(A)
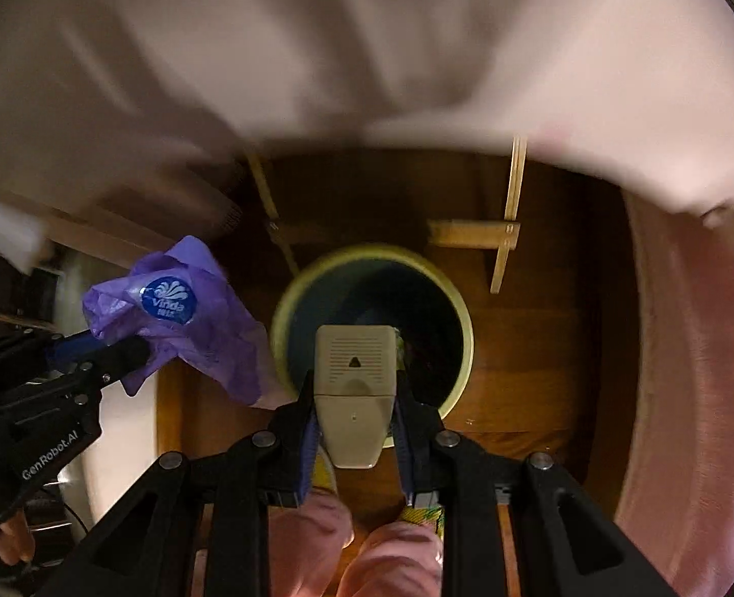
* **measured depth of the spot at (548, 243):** 555 millimeters
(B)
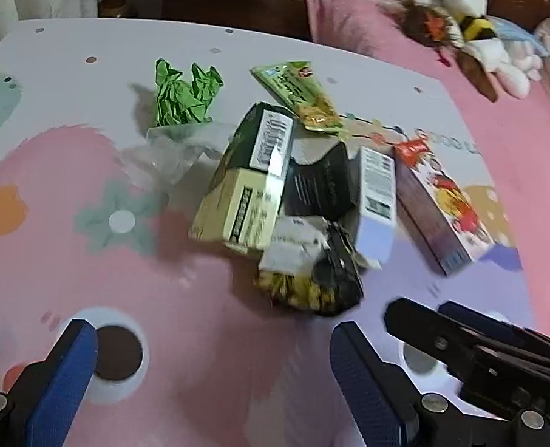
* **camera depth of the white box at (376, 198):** 318 millimeters
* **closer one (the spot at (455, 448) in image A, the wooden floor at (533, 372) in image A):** the spot at (455, 448) in image A
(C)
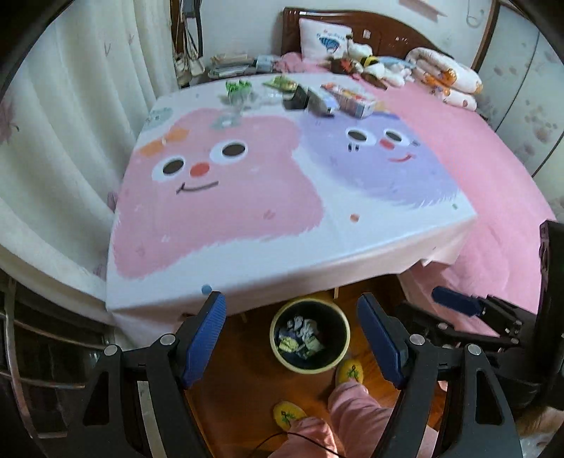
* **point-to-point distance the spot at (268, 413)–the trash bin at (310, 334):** 377 millimeters
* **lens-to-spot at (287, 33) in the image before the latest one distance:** 1067 millimeters
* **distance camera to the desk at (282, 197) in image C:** 316 millimeters
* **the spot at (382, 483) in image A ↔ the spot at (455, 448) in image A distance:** 556 millimeters
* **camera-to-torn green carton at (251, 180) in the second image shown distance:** 233 millimeters
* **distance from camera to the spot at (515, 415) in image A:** 512 millimeters
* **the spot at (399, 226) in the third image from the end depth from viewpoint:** 459 millimeters
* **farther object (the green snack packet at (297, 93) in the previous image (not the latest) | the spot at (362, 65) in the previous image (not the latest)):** the spot at (362, 65) in the previous image (not the latest)
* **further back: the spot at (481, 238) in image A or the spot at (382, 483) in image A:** the spot at (382, 483) in image A
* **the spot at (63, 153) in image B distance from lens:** 303 millimeters
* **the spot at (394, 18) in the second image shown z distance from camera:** 963 millimeters
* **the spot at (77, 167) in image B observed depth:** 300 millimeters
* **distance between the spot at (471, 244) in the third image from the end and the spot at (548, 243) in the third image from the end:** 235 millimeters
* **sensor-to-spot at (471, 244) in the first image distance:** 454 millimeters
